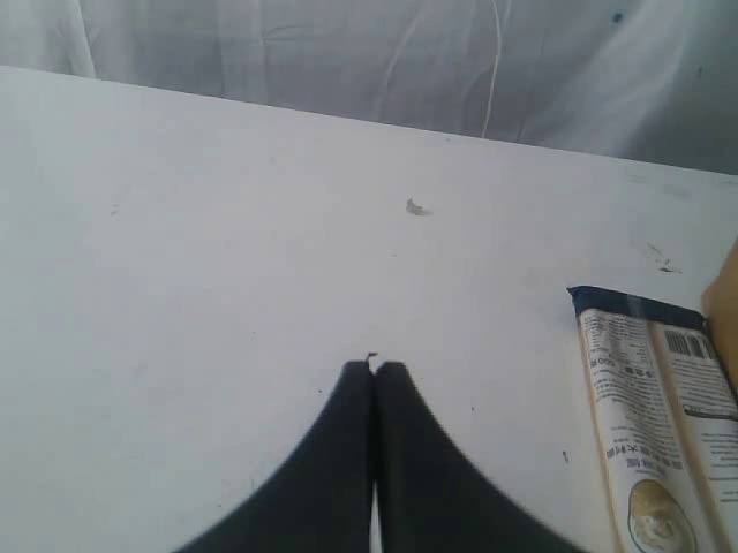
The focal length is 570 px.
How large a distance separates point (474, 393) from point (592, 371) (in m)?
0.08

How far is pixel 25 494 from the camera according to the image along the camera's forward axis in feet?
0.84

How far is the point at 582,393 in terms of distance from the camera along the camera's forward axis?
35.2cm

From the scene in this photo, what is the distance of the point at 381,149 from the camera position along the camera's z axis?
25.45 inches

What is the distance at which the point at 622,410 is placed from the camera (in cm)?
31.9

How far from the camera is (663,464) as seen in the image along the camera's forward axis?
298 mm

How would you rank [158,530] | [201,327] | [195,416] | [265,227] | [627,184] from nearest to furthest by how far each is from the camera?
1. [158,530]
2. [195,416]
3. [201,327]
4. [265,227]
5. [627,184]

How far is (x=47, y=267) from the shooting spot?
1.288 ft

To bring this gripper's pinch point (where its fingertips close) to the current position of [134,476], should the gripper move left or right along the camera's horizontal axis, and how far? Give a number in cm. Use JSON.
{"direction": "left", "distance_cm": 11.1}

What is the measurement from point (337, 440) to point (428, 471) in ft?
0.05

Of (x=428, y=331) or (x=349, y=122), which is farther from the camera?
(x=349, y=122)

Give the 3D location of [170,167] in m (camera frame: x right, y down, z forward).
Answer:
(-0.188, -0.080, 0.545)

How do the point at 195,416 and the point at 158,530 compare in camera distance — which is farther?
the point at 195,416

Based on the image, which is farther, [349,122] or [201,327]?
[349,122]

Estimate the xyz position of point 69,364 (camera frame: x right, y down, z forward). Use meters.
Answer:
(-0.167, 0.064, 0.322)

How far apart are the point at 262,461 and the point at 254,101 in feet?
2.10

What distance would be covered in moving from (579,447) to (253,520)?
29.4cm

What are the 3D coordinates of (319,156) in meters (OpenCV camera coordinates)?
(-0.050, -0.102, 0.610)

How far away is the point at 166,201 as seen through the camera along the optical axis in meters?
0.49

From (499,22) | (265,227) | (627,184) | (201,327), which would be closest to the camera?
(201,327)

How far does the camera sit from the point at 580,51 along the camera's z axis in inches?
29.13

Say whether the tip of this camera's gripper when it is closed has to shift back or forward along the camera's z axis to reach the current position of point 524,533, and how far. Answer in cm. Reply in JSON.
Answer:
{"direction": "back", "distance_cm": 5.8}

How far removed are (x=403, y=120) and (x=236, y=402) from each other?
1.931 ft

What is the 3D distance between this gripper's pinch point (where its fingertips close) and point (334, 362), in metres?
0.23

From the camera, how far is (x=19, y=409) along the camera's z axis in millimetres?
293

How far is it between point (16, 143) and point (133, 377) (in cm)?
35.3

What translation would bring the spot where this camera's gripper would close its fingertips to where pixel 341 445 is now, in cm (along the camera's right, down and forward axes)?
(-0.5, -0.3, -3.6)
